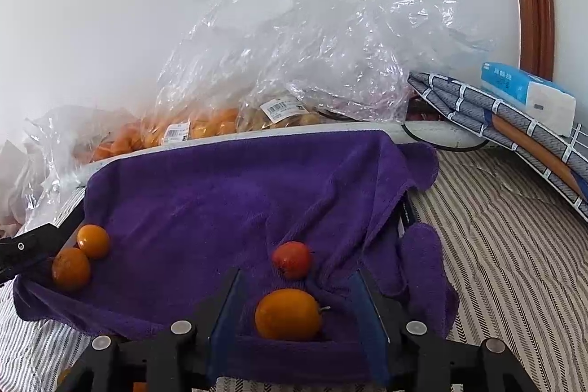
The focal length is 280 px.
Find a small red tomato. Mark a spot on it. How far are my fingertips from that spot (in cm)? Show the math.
Where the fingertips would meet: pixel (301, 279), depth ~ 12.9 cm
Small red tomato: pixel (291, 258), depth ~ 16.0 cm
Forward = object depth - fingertip depth = 16.0 - 12.9 = 3.1 cm
Right of the fingertips ~ -0.5 cm
Down from the fingertips ~ -0.4 cm
Distance = sqrt(forward**2 + right**2 + down**2) = sqrt(3.1**2 + (-0.5)**2 + (-0.4)**2) = 3.2 cm
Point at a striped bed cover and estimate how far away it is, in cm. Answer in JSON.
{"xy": [496, 213], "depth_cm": 19.5}
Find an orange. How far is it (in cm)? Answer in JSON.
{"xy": [287, 314], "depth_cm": 12.5}
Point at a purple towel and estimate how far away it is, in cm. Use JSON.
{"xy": [184, 215], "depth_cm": 24.1}
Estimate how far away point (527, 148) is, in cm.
19.0
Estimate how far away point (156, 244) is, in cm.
21.6
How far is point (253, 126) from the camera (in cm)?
33.2
